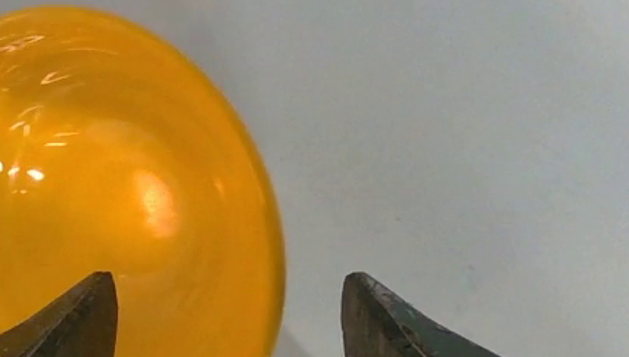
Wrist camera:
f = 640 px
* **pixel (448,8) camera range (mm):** 202
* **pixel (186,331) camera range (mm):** 173
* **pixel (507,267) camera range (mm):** 207
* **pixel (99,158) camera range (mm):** 181
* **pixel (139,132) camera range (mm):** 175
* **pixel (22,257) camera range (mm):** 188
